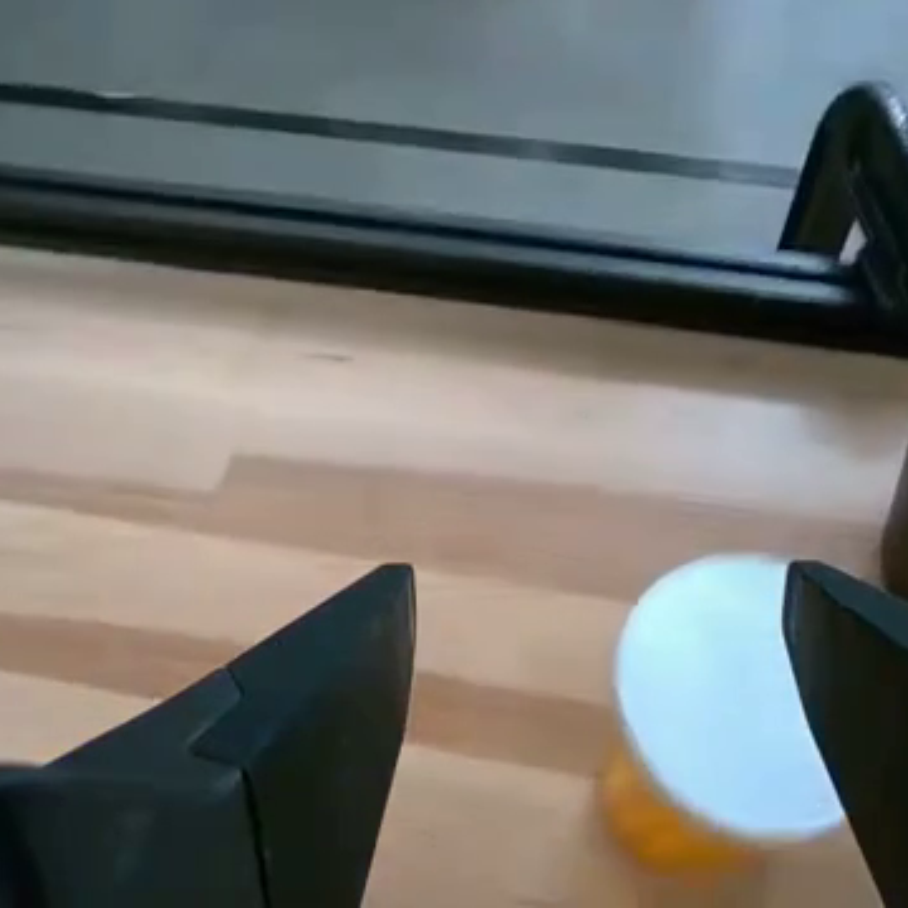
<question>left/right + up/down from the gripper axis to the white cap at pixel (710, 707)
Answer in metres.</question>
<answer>right: 0.016 m; down: 0.026 m</answer>
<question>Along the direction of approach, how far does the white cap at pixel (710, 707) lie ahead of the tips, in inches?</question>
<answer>0.3 in</answer>
